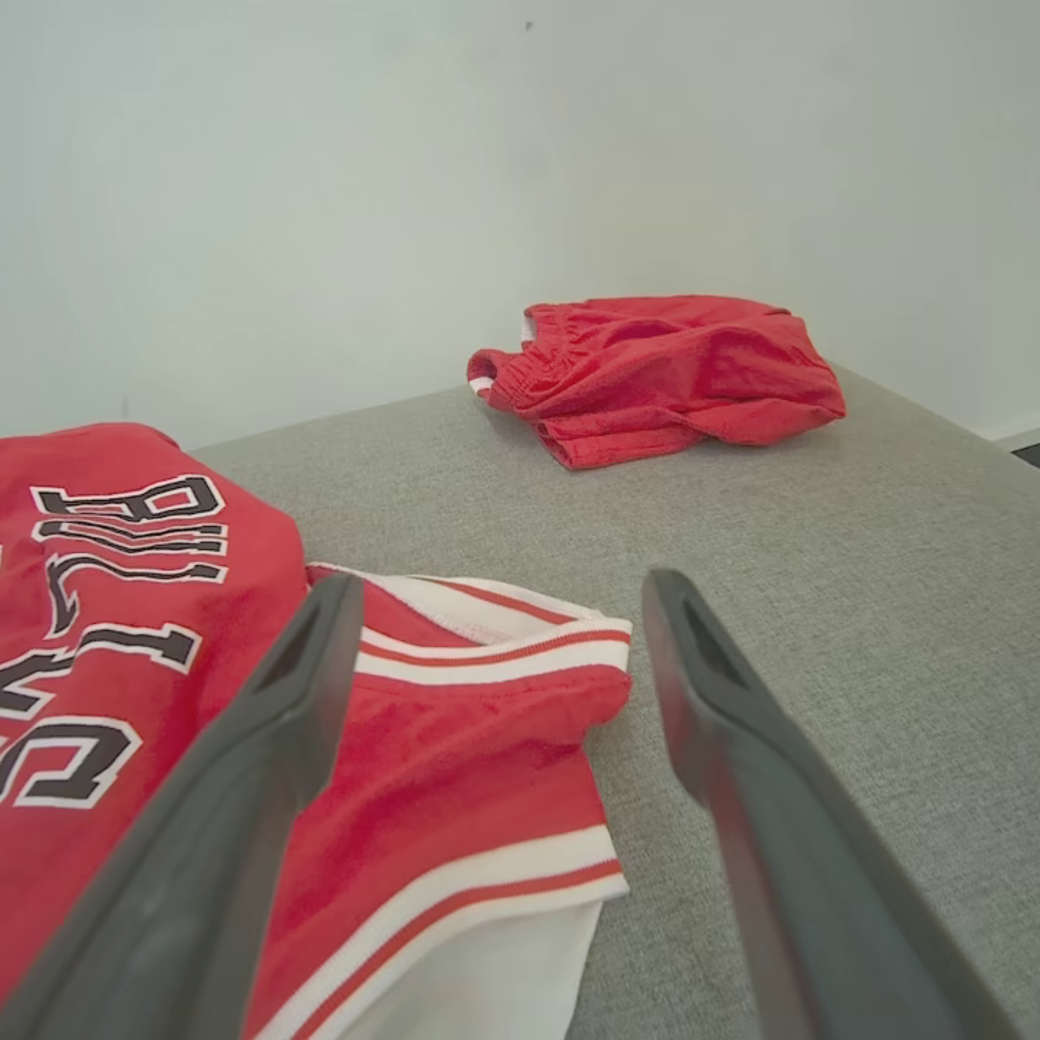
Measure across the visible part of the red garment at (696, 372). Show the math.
Real size ≈ 16.7 cm
Edge pixels: (479, 395), (822, 360)
Apparent size = √((822 - 479)² + (395 - 360)²) = 345 px
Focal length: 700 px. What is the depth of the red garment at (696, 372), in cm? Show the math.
Depth = focal length · real size / apparent size = 700 · 16.7 / 345 = 33.9 cm
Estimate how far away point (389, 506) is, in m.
0.326
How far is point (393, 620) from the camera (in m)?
0.236
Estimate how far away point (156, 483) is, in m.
0.263
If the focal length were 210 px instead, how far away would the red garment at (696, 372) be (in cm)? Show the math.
Depth = focal length · real size / apparent size = 210 · 16.7 / 345 = 10.2 cm
